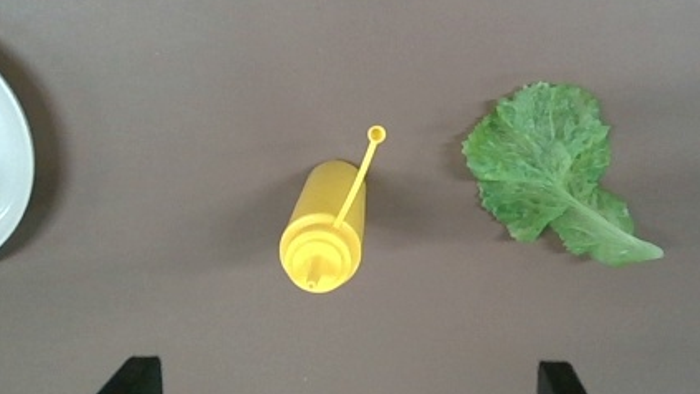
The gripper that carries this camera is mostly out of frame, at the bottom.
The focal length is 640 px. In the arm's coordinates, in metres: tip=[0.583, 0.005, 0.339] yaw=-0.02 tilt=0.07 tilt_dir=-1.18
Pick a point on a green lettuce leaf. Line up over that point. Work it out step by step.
Green lettuce leaf: pixel (538, 153)
Where the gripper would land: (367, 142)
Error right in the picture ~ 0.129 m
Error up in the picture ~ -0.007 m
Picture right, in the arm's axes = (cos(yaw), sin(yaw)) = (cos(-0.02), sin(-0.02)) = (1.000, -0.020)
Picture up, in the arm's axes = (-sin(yaw), cos(yaw)) = (0.020, 1.000)
Move = error right * picture right + error up * picture up = 0.129 * (1.000, -0.020) + (-0.007) * (0.020, 1.000) = (0.129, -0.010) m
Target = tip + move = (0.583, 0.005) + (0.129, -0.010) = (0.712, -0.005) m
Distance to move = sqrt(0.129**2 + (-0.010)**2) = 0.129 m
Already lined up (within 0.02 m)? 0.129 >= 0.02, so no
